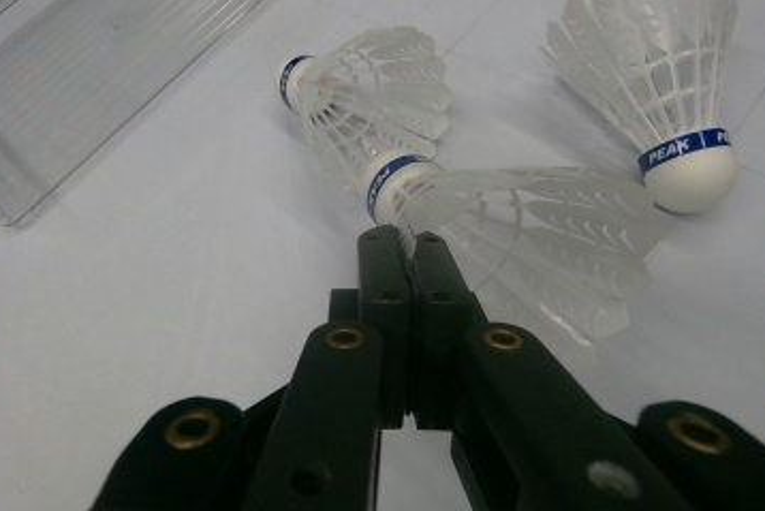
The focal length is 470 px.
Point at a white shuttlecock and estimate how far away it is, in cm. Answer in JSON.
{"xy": [366, 90], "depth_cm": 18.9}
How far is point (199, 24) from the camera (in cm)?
27.2
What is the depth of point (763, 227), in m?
0.154
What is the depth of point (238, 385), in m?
0.171
